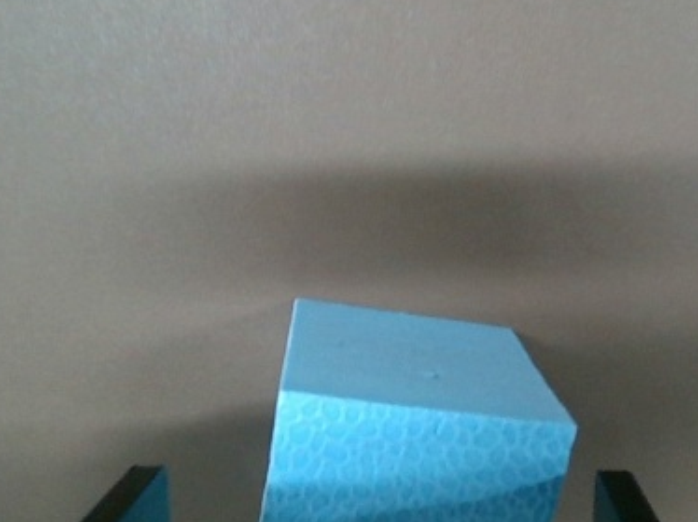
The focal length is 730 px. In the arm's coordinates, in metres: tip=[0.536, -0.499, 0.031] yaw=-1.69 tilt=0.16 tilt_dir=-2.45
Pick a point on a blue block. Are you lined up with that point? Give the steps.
Blue block: at (420, 446)
Going straight down, the gripper lands at: (384, 484)
Offset right in the picture ≈ 0.006 m
Offset up in the picture ≈ 0.024 m
Picture right, in the arm's axes = (cos(yaw), sin(yaw)) = (cos(-1.69), sin(-1.69)) = (-0.119, -0.993)
Picture up, in the arm's axes = (-sin(yaw), cos(yaw)) = (0.993, -0.119)
Move = offset right * picture right + offset up * picture up = 0.006 * (-0.119, -0.993) + 0.024 * (0.993, -0.119) = (0.023, -0.009) m
New position = tip + move = (0.536, -0.499) + (0.023, -0.009) = (0.559, -0.508) m
Distance to move = sqrt(0.023^2 + (-0.009)^2) = 0.025 m
Lined up (within 0.02 m)? 0.025 >= 0.02, so no
